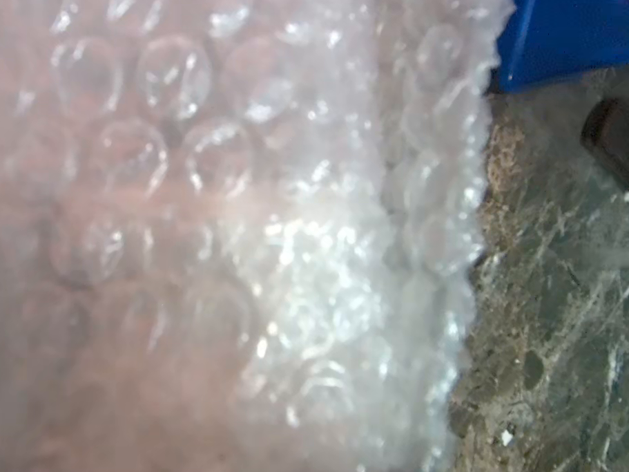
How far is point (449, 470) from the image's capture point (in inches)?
3.96

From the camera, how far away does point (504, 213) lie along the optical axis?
0.691ft

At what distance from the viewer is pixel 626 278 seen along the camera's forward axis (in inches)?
11.57

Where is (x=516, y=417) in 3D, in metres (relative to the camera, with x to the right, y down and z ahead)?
(0.082, 0.070, 0.228)

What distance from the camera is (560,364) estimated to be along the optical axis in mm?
251

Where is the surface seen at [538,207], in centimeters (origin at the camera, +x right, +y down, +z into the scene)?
(9.5, -1.3, 22.9)

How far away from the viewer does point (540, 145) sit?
22.7 cm

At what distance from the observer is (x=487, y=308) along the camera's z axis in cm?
20.8

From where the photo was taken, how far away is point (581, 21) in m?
0.153

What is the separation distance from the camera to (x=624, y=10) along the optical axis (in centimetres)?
15.0

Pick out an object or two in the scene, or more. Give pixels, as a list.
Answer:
- bubble wrap roll (174,177)
